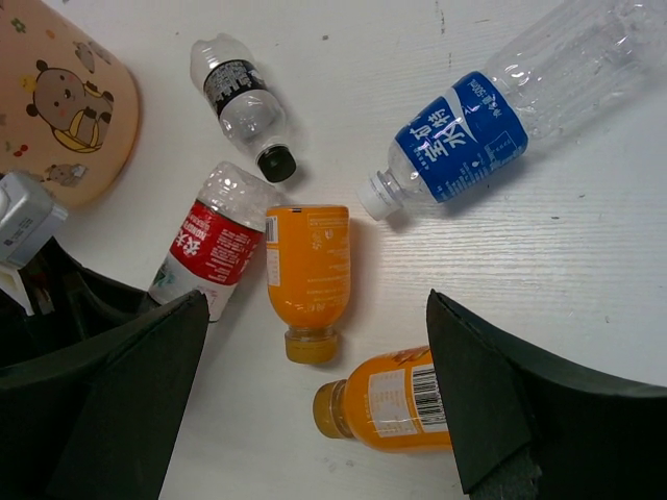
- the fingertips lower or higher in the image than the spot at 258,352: Higher.
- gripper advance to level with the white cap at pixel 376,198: 13.5 centimeters.
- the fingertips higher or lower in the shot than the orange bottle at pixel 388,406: Higher.
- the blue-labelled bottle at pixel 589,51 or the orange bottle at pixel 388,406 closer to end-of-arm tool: The orange bottle.
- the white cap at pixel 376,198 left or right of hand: Right.
